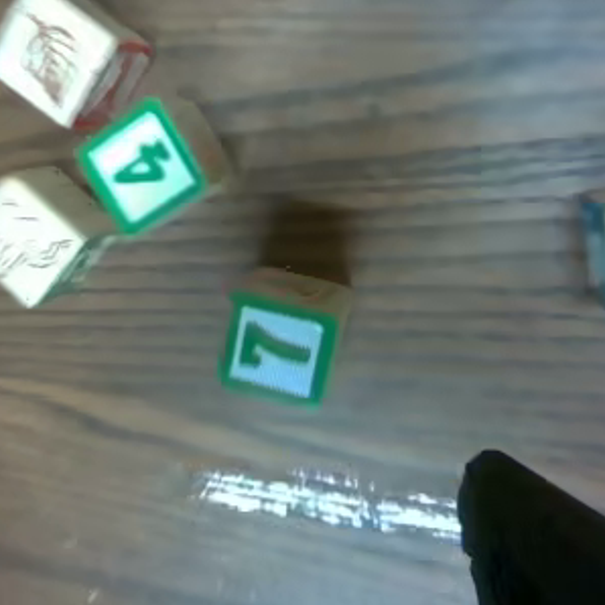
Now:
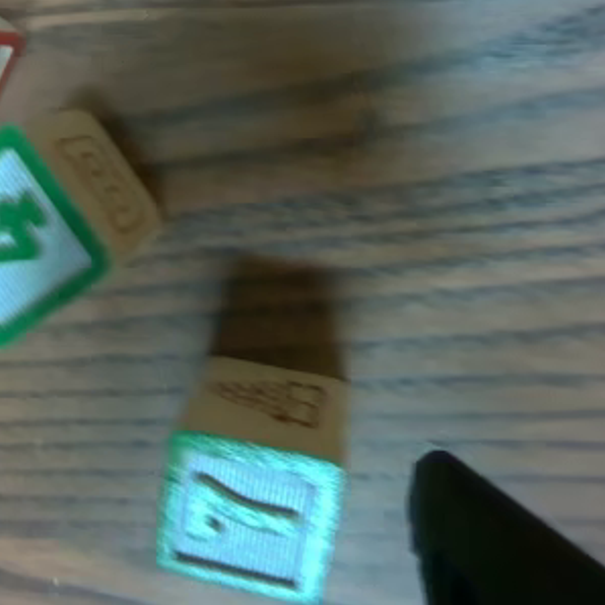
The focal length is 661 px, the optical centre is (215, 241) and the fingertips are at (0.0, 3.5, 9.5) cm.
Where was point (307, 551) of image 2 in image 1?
[314, 375]
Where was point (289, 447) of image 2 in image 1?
[307, 309]
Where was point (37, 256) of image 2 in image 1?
[161, 179]
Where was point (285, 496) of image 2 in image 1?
[303, 338]
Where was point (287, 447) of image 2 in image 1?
[305, 309]
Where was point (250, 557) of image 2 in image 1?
[278, 378]
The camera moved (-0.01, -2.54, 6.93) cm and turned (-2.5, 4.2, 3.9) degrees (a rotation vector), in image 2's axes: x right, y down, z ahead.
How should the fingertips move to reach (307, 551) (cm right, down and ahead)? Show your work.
In image 1: (314, 375)
Lens distortion: small
With the camera's turn undone = (314, 375) rotated by (2.5, -4.2, -3.9) degrees = (272, 339)
Disparity in y = 339 - 551 = -212 px
Pixels from centre = 339 - 241 = 98 px
Depth = (focal length * move down - pixels from centre * move ahead) / disparity = (661 * (-2.54) - 98 * 6.93) / (-212) = (-1678.94 - 679.14) / (-212) = -2358.08 / (-212) = 11.1 cm
Right of the camera = (x - centre x) * depth / focal length = (307 - 215) * 11.1 / 661 = 1.5 cm
Down from the camera = (y - centre y) * depth / focal length = (551 - 241) * 11.1 / 661 = 5.2 cm
Offset = (right, down, depth) - fingertips = (1.5, 5.2, 11.1) - (0.0, 3.5, 9.5) = (1.5, 1.7, 1.6) cm
Between the fingers? no
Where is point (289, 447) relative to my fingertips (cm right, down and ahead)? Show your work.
In image 1: (307, 309)
Lens distortion: small
With the camera's turn undone = (307, 309) rotated by (2.5, -4.2, -3.9) degrees = (261, 275)
Disparity in y = 275 - 447 = -172 px
Pixels from centre = 275 - 241 = 34 px
Depth = (focal length * move down - pixels from centre * move ahead) / disparity = (661 * (-2.54) - 34 * 6.93) / (-172) = (-1678.94 - 235.62) / (-172) = -1914.56 / (-172) = 11.1 cm
Right of the camera = (x - centre x) * depth / focal length = (289 - 215) * 11.1 / 661 = 1.2 cm
Down from the camera = (y - centre y) * depth / focal length = (447 - 241) * 11.1 / 661 = 3.5 cm
Offset = (right, down, depth) - fingertips = (1.2, 3.5, 11.1) - (0.0, 3.5, 9.5) = (1.2, 0.0, 1.6) cm
Between the fingers? no
